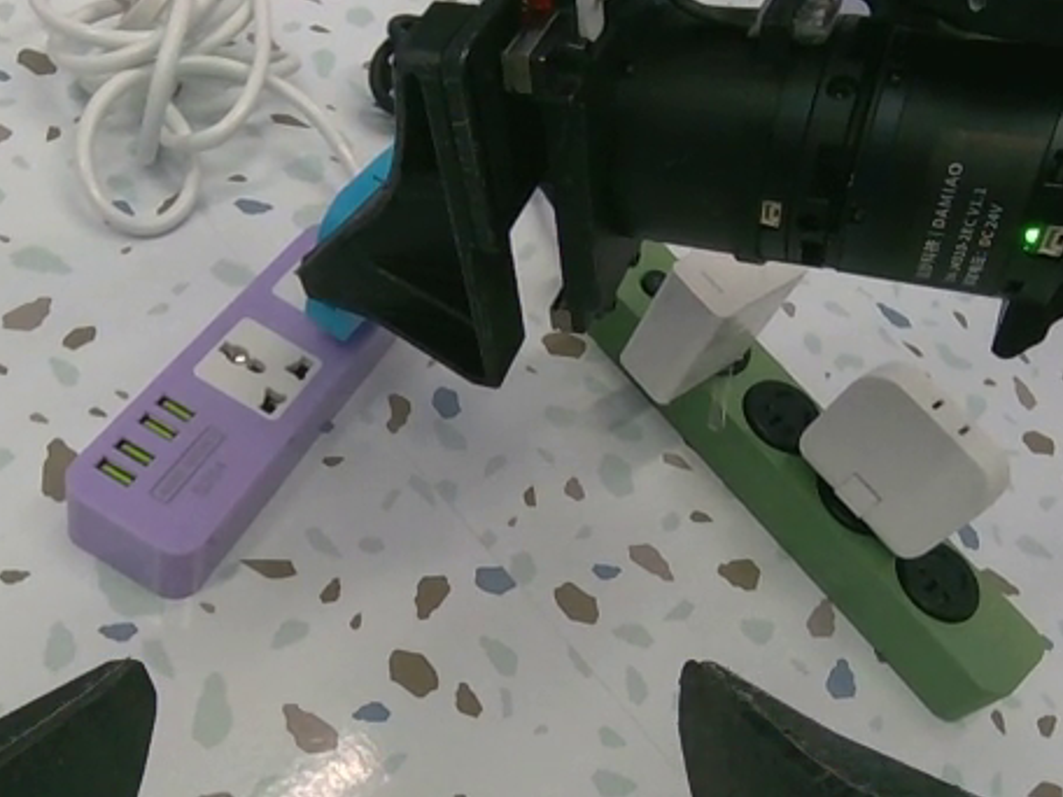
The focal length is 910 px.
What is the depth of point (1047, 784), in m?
0.36
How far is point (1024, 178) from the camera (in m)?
0.18
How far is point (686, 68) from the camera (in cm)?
20.5
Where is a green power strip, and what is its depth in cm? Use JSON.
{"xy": [963, 660], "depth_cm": 34.3}
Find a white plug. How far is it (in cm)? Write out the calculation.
Position in the image: (900, 453)
Endpoints: (842, 396), (967, 521)
Size in the image = √((967 − 842)² + (521 − 396)²) = 177 px
True size ≈ 6.2 cm
Distance = focal length × true size / size in the image = 910 × 6.2 / 177 = 31.9 cm
